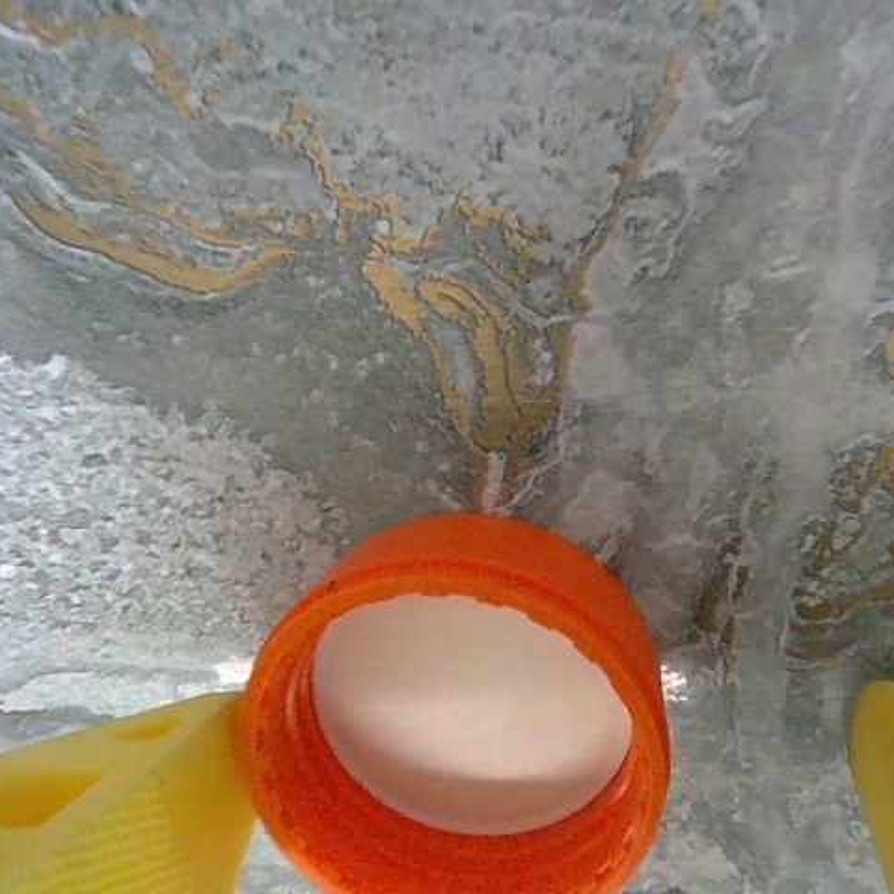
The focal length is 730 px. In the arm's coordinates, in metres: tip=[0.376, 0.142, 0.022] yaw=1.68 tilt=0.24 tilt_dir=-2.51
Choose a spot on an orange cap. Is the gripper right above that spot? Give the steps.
Orange cap: at (354, 846)
Going straight down, the gripper lands at: (561, 706)
Error right in the picture ≈ -0.026 m
Error up in the picture ≈ -0.016 m
Picture right, in the arm's axes = (cos(yaw), sin(yaw)) = (cos(1.68), sin(1.68)) = (-0.109, 0.994)
Picture up, in the arm's axes = (-sin(yaw), cos(yaw)) = (-0.994, -0.109)
Move = error right * picture right + error up * picture up = -0.026 * (-0.109, 0.994) + (-0.016) * (-0.994, -0.109) = (0.019, -0.024) m
New position = tip + move = (0.376, 0.142) + (0.019, -0.024) = (0.395, 0.118) m
Distance to move = sqrt(0.019^2 + (-0.024)^2) = 0.031 m
Lined up (within 0.02 m)? 0.031 >= 0.02, so no
